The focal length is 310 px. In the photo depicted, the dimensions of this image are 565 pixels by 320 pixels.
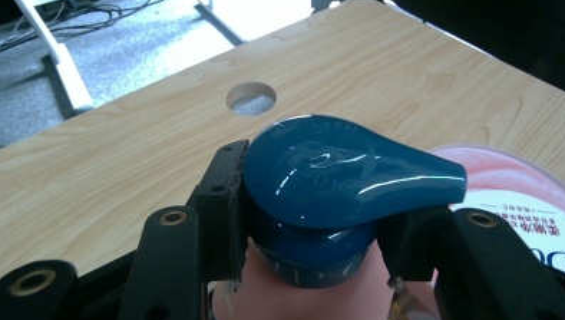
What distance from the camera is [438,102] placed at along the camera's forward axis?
0.987 feet

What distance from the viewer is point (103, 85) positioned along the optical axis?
48.58 inches

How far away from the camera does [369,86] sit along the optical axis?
316 millimetres

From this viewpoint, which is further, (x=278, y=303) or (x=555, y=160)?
(x=555, y=160)

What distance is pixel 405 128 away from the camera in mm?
281

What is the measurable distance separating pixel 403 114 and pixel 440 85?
0.063 meters

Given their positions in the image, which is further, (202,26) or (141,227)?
(202,26)

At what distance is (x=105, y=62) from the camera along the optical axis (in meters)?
1.329

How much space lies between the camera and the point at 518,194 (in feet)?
0.506

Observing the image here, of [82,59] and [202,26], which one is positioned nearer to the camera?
[82,59]

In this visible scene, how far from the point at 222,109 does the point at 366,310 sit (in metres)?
0.234

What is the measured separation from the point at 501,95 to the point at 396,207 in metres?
0.307

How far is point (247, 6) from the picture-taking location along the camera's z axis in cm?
158.7

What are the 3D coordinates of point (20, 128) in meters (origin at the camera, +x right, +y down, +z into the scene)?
(-0.955, -0.115, 1.116)

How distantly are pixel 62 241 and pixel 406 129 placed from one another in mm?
287

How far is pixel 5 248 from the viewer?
0.705 ft

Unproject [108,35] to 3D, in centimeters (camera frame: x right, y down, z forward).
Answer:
(-83.0, -59.4, 145.8)
